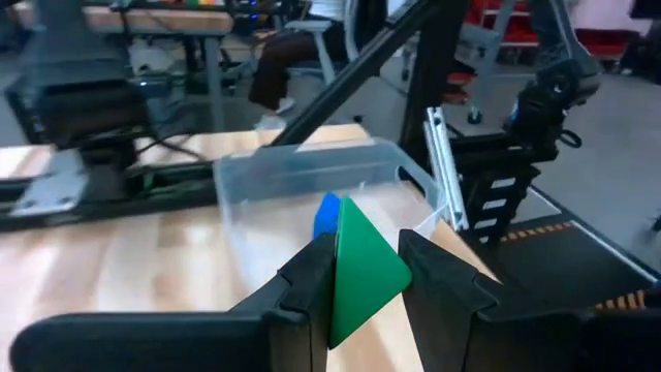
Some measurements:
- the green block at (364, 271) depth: 9 cm
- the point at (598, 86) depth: 45 cm
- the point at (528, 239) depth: 161 cm
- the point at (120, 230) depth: 34 cm
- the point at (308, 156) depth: 39 cm
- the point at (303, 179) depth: 41 cm
